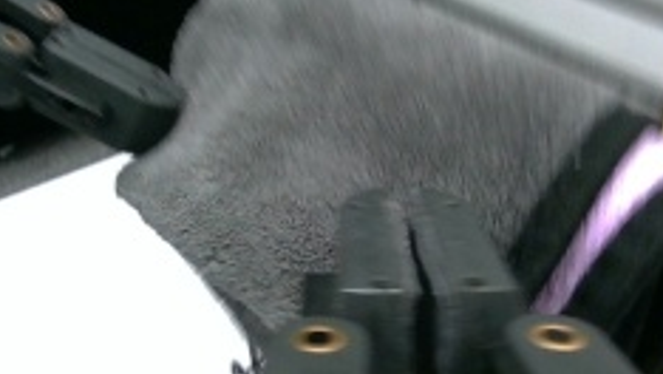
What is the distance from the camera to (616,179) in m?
0.129

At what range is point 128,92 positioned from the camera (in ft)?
0.582

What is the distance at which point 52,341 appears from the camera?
41.8 cm

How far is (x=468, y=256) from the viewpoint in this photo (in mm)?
87

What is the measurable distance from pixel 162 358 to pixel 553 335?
1.234 feet

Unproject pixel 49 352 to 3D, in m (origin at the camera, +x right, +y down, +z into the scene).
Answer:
(-0.187, 0.110, 0.410)

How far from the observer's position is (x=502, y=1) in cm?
160.7

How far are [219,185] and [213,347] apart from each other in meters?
0.272

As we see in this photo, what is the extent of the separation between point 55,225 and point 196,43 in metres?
0.365

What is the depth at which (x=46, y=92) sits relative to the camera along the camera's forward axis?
0.176m

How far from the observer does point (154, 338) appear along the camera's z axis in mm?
420

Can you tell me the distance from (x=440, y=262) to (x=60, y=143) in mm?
1685

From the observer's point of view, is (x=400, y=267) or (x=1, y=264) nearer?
(x=400, y=267)

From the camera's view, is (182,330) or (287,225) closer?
(287,225)

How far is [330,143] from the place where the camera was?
16.3cm

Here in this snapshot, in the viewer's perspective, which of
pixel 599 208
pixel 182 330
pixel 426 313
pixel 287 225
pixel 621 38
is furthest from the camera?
pixel 621 38

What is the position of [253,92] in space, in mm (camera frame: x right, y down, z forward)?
(-22, -27, 177)

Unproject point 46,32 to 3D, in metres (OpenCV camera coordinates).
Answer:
(-0.085, -0.046, 0.186)

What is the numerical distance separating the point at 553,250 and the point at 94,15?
144.4cm

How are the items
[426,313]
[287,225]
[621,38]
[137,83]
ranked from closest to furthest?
[426,313] < [287,225] < [137,83] < [621,38]

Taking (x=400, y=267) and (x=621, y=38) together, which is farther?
(x=621, y=38)

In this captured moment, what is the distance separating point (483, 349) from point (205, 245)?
4.02 inches

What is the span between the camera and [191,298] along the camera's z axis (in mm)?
448
